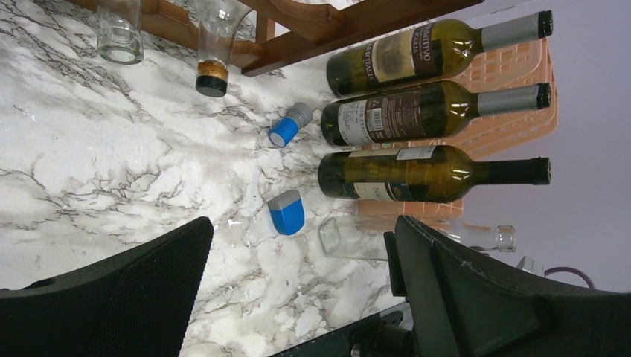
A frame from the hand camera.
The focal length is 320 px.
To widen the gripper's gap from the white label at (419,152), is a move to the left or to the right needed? left
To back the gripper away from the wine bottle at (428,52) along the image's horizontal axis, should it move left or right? left
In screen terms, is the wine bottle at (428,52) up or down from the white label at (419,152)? up
